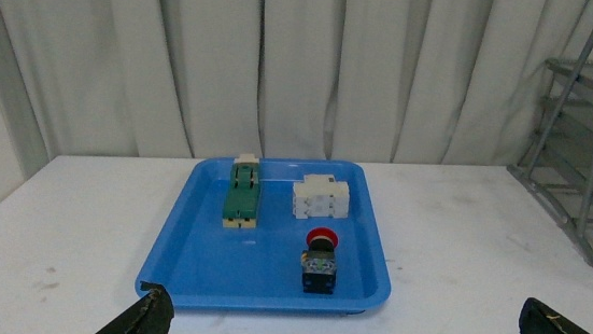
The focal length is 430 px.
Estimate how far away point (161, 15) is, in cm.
61.1
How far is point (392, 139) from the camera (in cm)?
72.0
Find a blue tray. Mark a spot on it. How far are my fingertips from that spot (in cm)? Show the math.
Where the fingertips would meet: pixel (336, 294), depth ~ 10.2 cm
Blue tray: pixel (203, 263), depth ~ 51.4 cm
Ahead = object depth - fingertip depth = 51.4 - 10.2 = 41.2 cm
Right of the fingertips ~ -12.3 cm
Down from the fingertips ~ 5.0 cm
Total distance = sqrt(ahead**2 + right**2 + down**2) = sqrt(41.2**2 + (-12.3)**2 + 5.0**2) = 43.3 cm
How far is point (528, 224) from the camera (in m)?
0.598
